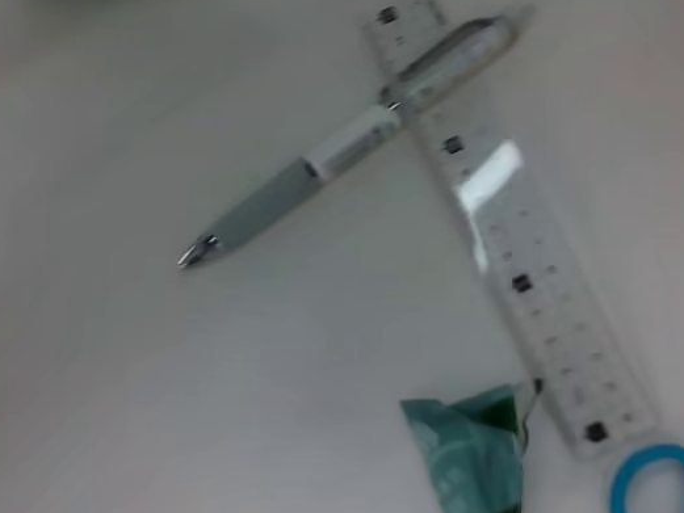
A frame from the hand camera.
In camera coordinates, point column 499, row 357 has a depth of 25 cm.
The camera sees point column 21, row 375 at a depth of 27 cm.
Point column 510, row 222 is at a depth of 25 cm.
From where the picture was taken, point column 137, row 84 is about 28 cm away.
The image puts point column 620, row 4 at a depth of 27 cm.
